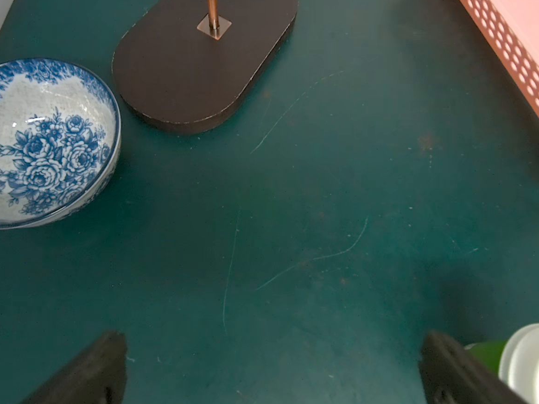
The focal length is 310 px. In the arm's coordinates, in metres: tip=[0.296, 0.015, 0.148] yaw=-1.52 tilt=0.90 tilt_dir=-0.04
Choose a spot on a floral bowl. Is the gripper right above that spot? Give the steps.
Floral bowl: at (17, 141)
Going straight down, the gripper lands at: (253, 338)
Error right in the picture ≈ -0.184 m
Error up in the picture ≈ 0.128 m
Picture right, in the arm's axes = (cos(yaw), sin(yaw)) = (cos(-1.52), sin(-1.52)) = (0.051, -0.999)
Picture up, in the arm's axes = (-sin(yaw), cos(yaw)) = (0.999, 0.051)
Move = error right × picture right + error up × picture up = -0.184 × (0.051, -0.999) + 0.128 × (0.999, 0.051) = (0.118, 0.190) m
Target = tip + move = (0.296, 0.015) + (0.118, 0.190) = (0.414, 0.205) m
Length of the move = √(0.118² + 0.190²) = 0.224 m
Lined up (within 0.02 m)? 0.224 ≥ 0.02, so no
